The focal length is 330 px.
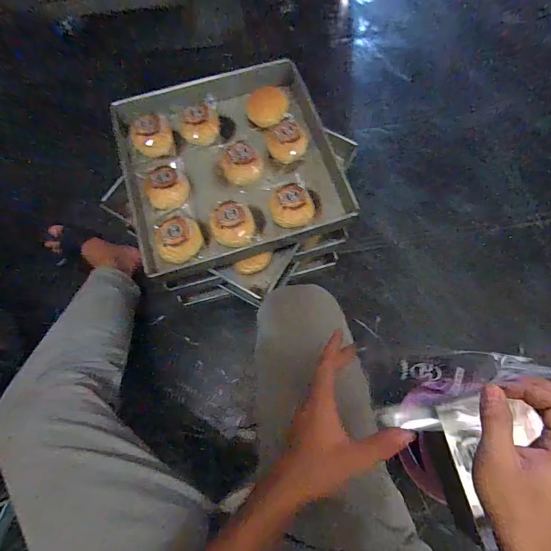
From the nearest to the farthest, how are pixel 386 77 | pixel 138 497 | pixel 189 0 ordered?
1. pixel 138 497
2. pixel 189 0
3. pixel 386 77

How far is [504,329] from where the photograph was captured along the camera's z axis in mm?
799

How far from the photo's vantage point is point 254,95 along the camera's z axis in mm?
740

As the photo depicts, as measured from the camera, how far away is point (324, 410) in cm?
34.9

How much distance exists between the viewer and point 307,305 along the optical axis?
590mm

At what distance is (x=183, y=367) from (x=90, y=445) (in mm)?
336

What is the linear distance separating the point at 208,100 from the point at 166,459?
2.611ft

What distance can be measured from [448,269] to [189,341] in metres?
0.689

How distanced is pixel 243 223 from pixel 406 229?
515 millimetres

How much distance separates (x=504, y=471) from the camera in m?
0.280

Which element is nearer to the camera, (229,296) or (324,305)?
(324,305)

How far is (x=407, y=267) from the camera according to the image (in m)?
0.905

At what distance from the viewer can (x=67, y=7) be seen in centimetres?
77.7

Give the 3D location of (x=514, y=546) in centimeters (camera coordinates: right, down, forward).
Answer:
(19.6, 22.1, 27.2)

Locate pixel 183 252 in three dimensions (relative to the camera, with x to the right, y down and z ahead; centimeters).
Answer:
(-17.2, -4.3, 62.1)

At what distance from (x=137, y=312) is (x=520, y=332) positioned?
90.7cm

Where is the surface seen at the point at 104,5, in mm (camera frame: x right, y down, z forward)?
(-430, -681, 837)

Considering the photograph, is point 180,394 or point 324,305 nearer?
point 324,305

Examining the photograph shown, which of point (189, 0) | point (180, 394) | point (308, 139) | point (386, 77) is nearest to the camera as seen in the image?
point (308, 139)

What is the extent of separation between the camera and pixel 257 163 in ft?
2.255

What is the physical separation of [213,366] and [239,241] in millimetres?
372

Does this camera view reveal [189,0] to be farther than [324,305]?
Yes

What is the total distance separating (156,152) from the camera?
704mm
